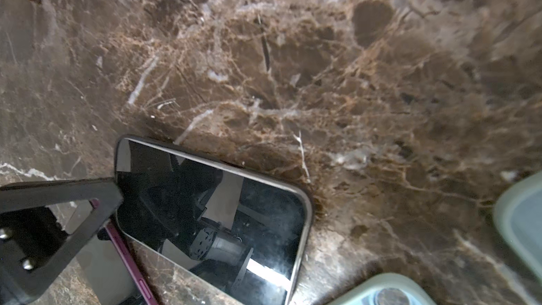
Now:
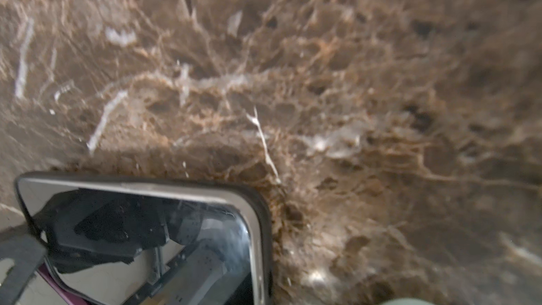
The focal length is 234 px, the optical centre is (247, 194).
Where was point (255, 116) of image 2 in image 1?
[299, 136]
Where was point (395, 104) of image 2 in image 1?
[390, 139]
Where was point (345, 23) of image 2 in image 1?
[363, 89]
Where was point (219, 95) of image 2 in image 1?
[277, 120]
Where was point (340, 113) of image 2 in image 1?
[355, 140]
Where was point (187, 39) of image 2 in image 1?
[262, 84]
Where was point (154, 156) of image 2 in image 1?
[222, 155]
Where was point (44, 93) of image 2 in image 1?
[151, 103]
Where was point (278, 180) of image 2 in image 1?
[308, 180]
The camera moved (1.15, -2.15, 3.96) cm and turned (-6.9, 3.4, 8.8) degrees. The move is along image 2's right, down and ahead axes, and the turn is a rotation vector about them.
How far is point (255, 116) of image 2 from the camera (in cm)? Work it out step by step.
Match in image 1: (299, 136)
Lens distortion: small
With the camera's turn undone = (299, 136) rotated by (6.9, -3.4, -8.8) degrees = (275, 99)
Shift in x = 275 − 255 = 20 px
Pixels from centre = 275 − 247 = 28 px
Depth = (focal length × move right − pixels from centre × move ahead) ÷ shift = (234 × 1.15 − 28 × 3.96) ÷ 20 = (269.1 − 110.88) ÷ 20 = 158.22 ÷ 20 = 7.9 cm
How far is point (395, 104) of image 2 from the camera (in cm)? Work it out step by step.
Match in image 1: (390, 139)
Lens distortion: small
With the camera's turn undone = (390, 139) rotated by (6.9, -3.4, -8.8) degrees = (365, 90)
Shift in x = 365 − 395 = -30 px
Pixels from centre = 365 − 247 = 118 px
Depth = (focal length × move right − pixels from centre × move ahead) ÷ shift = (234 × 1.15 − 118 × 3.96) ÷ (-30) = (269.1 − 467.28) ÷ (-30) = -198.18 ÷ (-30) = 6.6 cm
